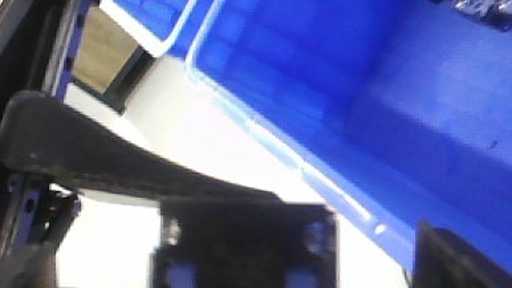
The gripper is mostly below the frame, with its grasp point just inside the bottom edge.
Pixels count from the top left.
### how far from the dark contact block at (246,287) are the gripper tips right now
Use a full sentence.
The gap between the jaw tips and the dark contact block at (246,287) is about 0.1 inches.

